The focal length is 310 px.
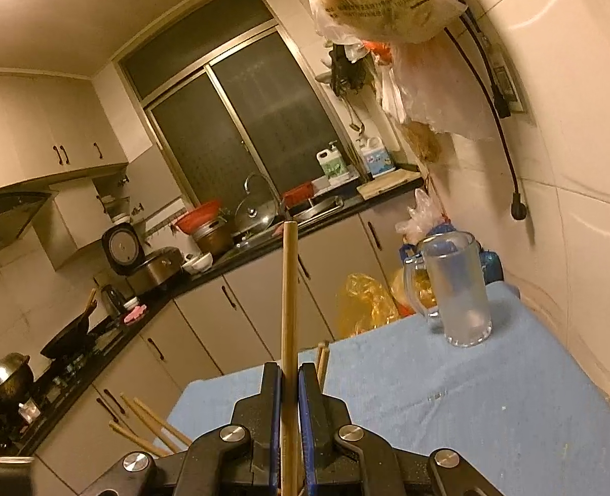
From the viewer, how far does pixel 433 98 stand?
0.514 m

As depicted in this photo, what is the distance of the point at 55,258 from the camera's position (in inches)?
54.33

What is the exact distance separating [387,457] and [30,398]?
48.54 inches

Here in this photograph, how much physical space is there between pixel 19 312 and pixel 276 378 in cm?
175.6

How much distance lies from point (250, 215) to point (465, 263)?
1771 millimetres

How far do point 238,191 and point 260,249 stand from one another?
731mm

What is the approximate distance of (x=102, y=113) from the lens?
1.811m

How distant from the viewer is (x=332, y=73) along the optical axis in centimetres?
139.4

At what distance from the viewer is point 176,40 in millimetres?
1765

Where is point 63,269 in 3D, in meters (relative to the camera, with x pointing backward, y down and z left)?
(-1.466, 0.075, 1.451)

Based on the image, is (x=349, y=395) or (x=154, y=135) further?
(x=154, y=135)

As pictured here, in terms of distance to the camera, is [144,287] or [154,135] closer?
[144,287]

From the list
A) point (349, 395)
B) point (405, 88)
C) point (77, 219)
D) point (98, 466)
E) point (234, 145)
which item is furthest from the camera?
point (234, 145)

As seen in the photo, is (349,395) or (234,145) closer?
(349,395)

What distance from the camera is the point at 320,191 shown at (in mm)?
1963

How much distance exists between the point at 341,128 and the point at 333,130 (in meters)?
0.111

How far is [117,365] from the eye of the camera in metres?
1.055

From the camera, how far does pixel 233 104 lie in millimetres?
1906

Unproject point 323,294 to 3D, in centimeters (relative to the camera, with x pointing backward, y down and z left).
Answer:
(-153.0, 22.9, -9.2)

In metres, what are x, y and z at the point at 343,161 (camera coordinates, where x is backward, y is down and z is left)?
(-1.891, -0.546, -0.241)

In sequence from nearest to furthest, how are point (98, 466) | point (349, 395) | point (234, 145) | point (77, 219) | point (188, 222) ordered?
point (349, 395)
point (98, 466)
point (77, 219)
point (188, 222)
point (234, 145)

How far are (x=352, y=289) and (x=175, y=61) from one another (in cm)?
208.3

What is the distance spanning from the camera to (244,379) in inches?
22.81
